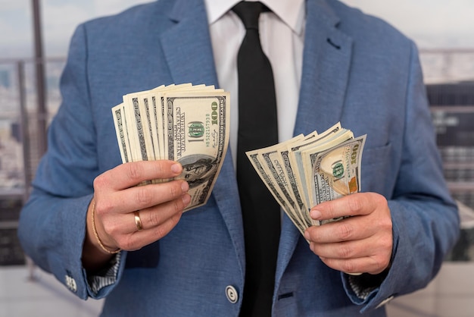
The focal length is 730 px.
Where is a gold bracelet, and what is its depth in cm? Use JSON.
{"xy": [97, 234], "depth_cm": 98.5}
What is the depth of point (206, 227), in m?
1.040
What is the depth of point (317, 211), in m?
0.891
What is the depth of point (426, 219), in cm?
112.3
